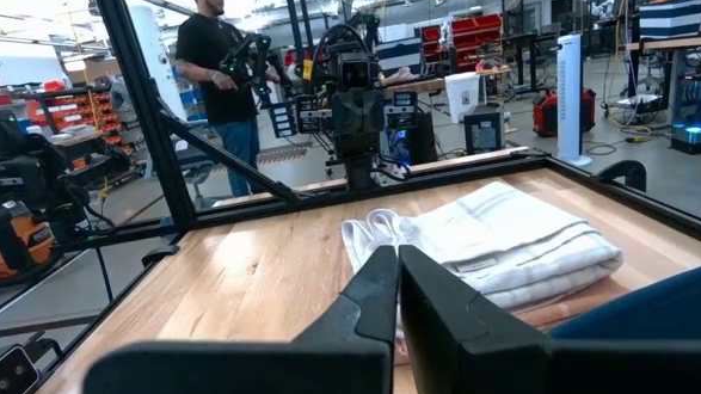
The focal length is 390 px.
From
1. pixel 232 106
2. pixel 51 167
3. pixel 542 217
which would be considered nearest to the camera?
pixel 542 217

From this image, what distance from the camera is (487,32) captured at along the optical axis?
3738mm

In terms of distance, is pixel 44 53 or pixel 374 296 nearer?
pixel 374 296

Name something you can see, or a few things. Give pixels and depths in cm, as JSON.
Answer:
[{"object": "towel", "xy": [516, 244], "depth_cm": 39.0}]

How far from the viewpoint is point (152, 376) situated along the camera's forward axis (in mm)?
34

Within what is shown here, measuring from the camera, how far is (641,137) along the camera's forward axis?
10.394 feet

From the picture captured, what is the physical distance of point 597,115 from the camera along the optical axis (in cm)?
393.2

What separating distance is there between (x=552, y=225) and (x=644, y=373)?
16.38 inches

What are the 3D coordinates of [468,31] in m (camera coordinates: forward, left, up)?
(3.717, -1.145, 1.599)

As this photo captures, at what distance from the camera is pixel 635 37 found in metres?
3.282

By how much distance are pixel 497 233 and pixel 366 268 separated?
1.230ft

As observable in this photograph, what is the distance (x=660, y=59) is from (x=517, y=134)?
4.310 ft

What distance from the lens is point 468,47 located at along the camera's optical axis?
148.36 inches

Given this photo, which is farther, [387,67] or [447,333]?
[387,67]

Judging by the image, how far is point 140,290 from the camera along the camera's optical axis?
0.565 meters

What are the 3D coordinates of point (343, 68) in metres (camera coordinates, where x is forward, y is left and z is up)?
(0.582, 0.010, 0.192)

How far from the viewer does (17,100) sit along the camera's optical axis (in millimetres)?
3776

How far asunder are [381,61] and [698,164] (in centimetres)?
222.8
